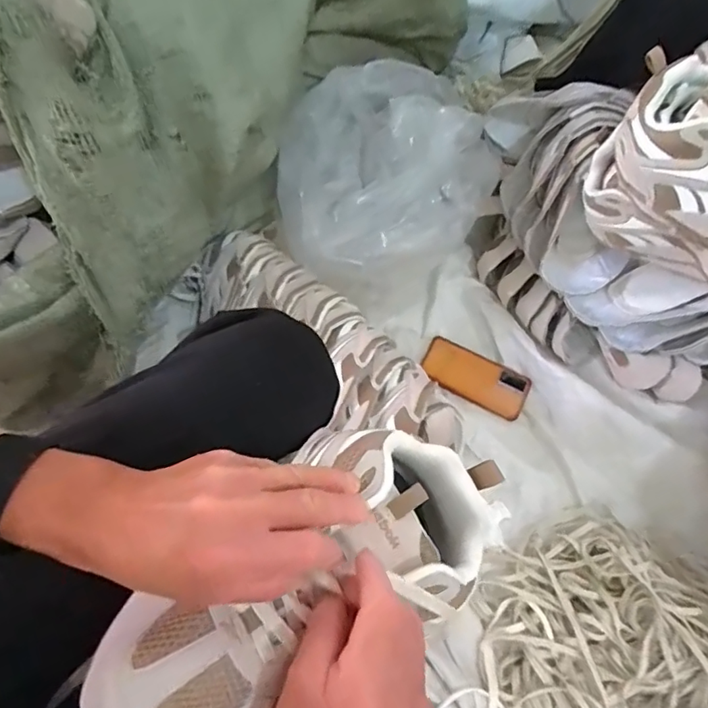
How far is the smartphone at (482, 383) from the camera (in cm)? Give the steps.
Edge pixels: (425, 353), (524, 403)
Real size parallel to the image plane ≈ 17.1 cm
Size in the image = sqrt((524 - 425)^2 + (403 - 353)^2) = 111 px
Focal length ≈ 520 px
Distance from the camera = focal length * real size / size in the image = 520 * 17.1 / 111 = 80.1 cm
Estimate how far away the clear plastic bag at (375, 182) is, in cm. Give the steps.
Edge pixels: (278, 168), (498, 168)
Real size parallel to the image plane ≈ 32.2 cm
Size in the image = 498 - 278 = 220 px
Distance from the camera = focal length * real size / size in the image = 520 * 32.2 / 220 = 76.1 cm
